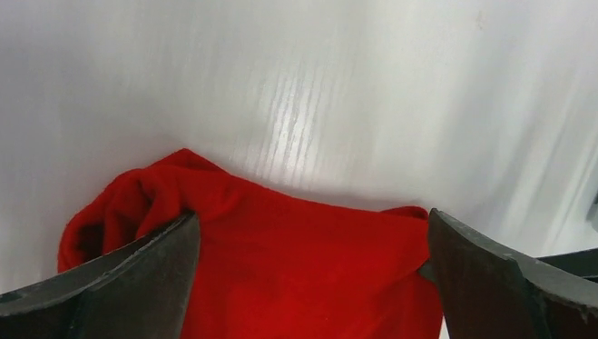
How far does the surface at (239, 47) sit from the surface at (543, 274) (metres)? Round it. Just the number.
0.12
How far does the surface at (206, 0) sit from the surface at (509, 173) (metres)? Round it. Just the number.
0.26
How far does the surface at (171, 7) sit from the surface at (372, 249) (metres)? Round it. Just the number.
0.14
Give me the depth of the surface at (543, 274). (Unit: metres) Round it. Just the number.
0.08
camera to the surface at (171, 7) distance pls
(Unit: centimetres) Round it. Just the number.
13
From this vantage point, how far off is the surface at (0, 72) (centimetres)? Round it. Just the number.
11
